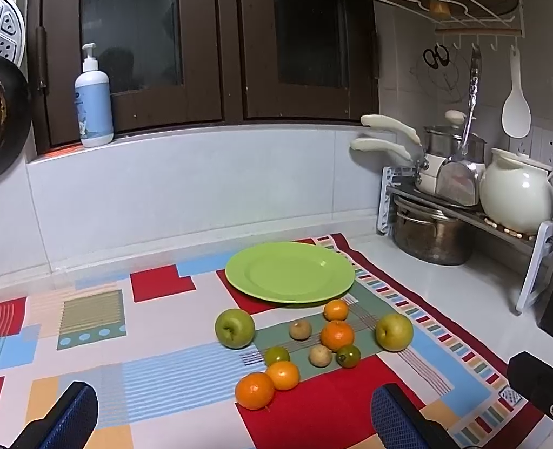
The range from the camera to point (445, 281) is 22.5 inches.
In camera coordinates, point (266, 106) has a depth of 26.3 inches.
In camera coordinates, point (53, 211) has a depth of 18.8 inches.
The distance between the lens and point (27, 446) is 2.0 inches.
Point (25, 97) has a depth from the camera of 15.3 inches.
Measured from the camera, point (153, 203) is 22.1 inches away.
The camera depth at point (380, 265) is 24.8 inches.
The 3D distance between point (266, 106) and point (380, 265) comes to 15.5 inches.
